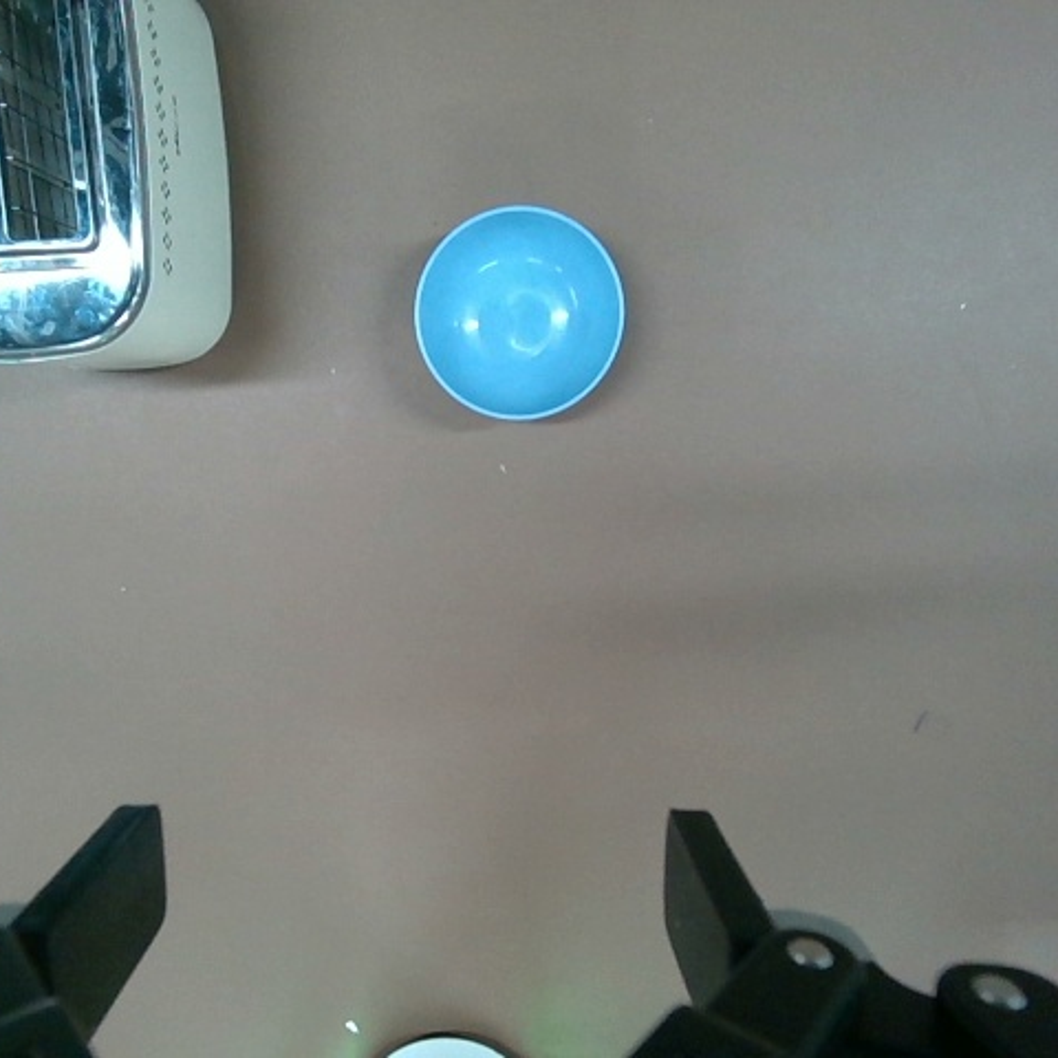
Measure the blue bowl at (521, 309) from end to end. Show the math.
Physical size ≈ 13.9 cm
Edges: (445, 387), (594, 238)
Size in pixels = √((594 - 445)² + (387 - 238)²) = 211 px
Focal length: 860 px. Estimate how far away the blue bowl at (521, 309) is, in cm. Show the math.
Depth = focal length · physical size / size in pixels = 860 · 13.9 / 211 = 56.7 cm
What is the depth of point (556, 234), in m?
0.566
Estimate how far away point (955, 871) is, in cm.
66.3
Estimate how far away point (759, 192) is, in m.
0.586
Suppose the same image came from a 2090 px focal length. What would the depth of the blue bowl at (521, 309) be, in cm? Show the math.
Depth = focal length · physical size / size in pixels = 2090 · 13.9 / 211 = 137.7 cm
